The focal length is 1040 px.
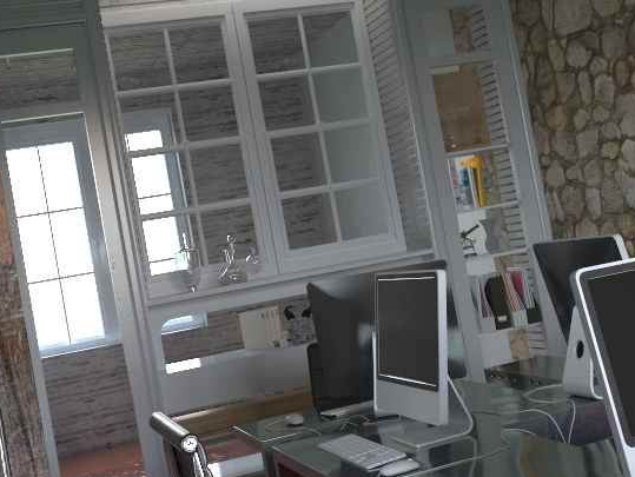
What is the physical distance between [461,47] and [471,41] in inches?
5.4

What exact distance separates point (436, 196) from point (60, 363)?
423cm

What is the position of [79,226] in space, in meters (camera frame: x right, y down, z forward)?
(-1.98, -0.10, 8.67)

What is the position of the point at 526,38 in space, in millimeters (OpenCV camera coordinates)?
(1102, -1059, 5475)

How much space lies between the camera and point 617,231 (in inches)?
196

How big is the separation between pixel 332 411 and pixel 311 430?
0.21 meters

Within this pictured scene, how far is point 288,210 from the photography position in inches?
217

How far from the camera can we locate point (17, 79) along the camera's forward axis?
482 cm

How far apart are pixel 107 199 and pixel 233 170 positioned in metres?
0.80

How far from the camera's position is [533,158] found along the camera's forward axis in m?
5.54

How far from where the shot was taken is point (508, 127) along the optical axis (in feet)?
18.1

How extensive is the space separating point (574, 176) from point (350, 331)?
7.15 ft

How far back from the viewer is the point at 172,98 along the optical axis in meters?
5.36

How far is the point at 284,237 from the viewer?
5.47m

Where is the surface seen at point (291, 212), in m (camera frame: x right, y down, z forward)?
(-0.14, -0.14, 5.52)

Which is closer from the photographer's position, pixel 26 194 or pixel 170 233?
pixel 170 233

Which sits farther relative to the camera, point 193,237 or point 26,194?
point 26,194

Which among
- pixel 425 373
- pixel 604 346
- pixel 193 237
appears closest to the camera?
pixel 604 346

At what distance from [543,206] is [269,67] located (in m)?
1.64

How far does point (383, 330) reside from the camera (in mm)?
3188

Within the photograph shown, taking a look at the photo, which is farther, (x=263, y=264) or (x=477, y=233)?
(x=477, y=233)

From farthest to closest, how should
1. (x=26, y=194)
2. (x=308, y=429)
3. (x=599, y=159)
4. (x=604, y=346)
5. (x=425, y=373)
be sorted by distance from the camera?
(x=26, y=194), (x=599, y=159), (x=308, y=429), (x=425, y=373), (x=604, y=346)

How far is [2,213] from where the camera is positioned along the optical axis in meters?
1.96
